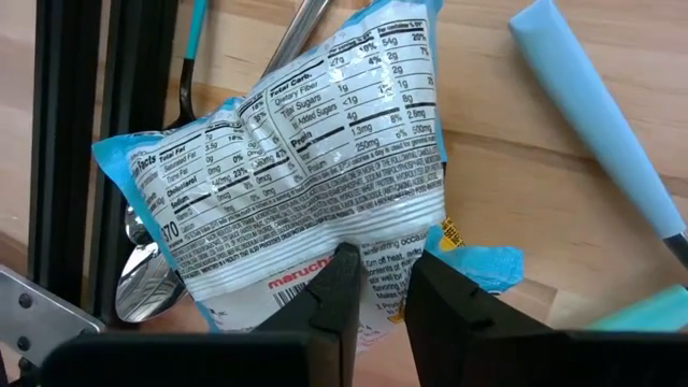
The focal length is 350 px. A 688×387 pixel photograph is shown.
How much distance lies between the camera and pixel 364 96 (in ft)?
0.30

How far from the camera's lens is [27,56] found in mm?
218

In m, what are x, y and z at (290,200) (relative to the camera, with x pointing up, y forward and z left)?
(-0.001, 0.103, 0.017)

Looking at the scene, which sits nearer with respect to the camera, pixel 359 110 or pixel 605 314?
pixel 359 110

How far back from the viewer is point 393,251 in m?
0.10

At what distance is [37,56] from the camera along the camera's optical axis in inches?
7.54

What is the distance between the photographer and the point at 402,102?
0.09m

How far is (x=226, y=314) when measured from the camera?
0.12m

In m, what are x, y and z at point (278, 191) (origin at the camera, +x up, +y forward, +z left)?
(0.002, 0.103, 0.020)

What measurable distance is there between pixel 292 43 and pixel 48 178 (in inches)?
6.62

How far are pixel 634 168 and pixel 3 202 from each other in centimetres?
36.6

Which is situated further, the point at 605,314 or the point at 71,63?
the point at 71,63

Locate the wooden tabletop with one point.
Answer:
(505,161)

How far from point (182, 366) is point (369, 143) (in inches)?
2.69

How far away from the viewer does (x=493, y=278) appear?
10.2cm

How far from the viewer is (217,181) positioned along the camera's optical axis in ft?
0.35

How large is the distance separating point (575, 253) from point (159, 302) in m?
0.20

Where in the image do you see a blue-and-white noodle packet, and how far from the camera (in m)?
[313, 177], 0.099 m

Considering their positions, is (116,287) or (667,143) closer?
(667,143)
